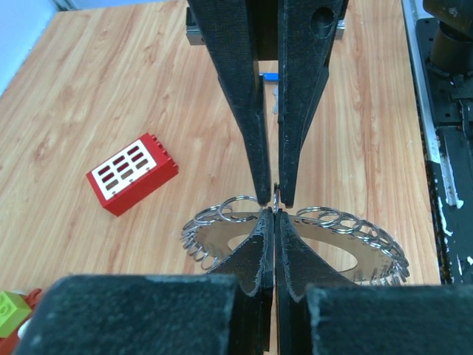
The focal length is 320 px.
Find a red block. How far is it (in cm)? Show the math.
Location: (140, 166)
Edges: (98, 197), (166, 151)
Size in pixels = √((166 − 98)² + (197 − 151)²) = 82 px
True size ≈ 9.8 cm
Depth = focal length × true size ÷ size in pixels = 320 × 9.8 ÷ 82 = 38.2 cm
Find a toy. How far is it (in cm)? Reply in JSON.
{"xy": [6, 312], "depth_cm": 31.6}
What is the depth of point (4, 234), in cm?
42.5
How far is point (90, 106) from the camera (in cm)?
52.1
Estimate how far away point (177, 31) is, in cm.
58.1
